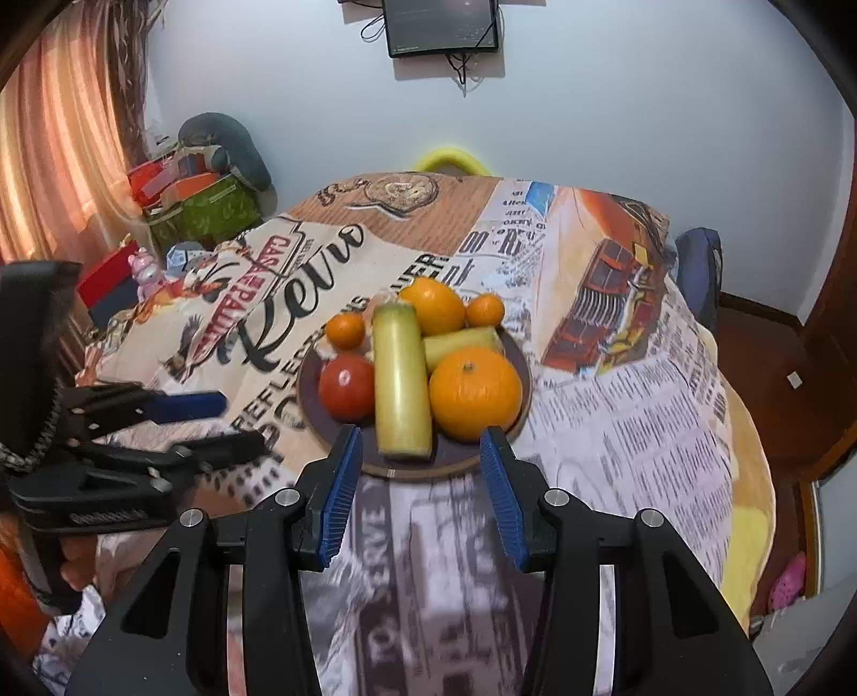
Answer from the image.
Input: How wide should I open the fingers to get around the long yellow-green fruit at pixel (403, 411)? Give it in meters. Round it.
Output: 0.04
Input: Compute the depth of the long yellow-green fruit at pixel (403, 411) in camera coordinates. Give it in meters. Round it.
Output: 0.21
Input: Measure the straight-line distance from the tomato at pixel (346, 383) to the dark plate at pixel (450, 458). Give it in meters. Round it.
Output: 0.09
